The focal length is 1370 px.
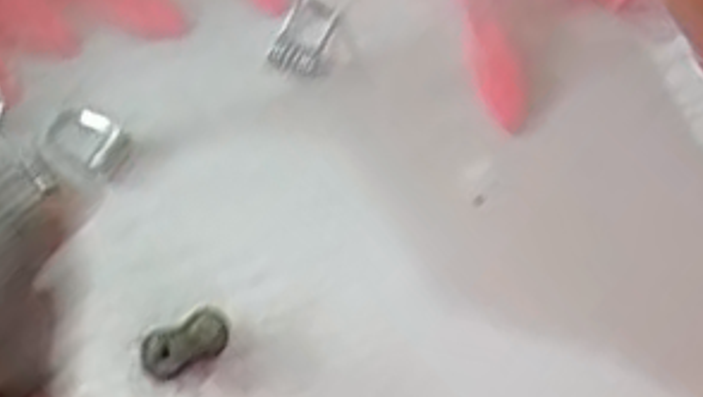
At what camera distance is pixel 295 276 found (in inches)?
14.11

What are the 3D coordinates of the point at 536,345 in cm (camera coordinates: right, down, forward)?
(4.8, 3.8, 35.8)

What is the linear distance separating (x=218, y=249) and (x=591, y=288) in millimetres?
100

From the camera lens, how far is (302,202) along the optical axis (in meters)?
0.366

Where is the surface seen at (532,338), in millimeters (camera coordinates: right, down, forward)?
(47, 37, 359)

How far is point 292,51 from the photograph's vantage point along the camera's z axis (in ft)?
1.243

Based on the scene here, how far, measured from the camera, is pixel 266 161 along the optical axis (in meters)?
0.371

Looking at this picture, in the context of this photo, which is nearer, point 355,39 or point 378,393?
point 378,393

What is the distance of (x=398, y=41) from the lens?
386 millimetres

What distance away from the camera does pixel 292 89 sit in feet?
1.242

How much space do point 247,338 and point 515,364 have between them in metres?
0.070

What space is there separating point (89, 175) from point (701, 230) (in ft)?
0.544

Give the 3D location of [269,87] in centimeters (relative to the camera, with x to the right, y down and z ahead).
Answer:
(-2.3, -3.1, 37.9)

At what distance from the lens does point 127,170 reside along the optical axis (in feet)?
1.210

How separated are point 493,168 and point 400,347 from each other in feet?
0.189

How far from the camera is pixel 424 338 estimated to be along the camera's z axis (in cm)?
35.4

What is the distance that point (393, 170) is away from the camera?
37.3 cm

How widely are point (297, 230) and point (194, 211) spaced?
28 mm

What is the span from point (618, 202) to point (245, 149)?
103 mm
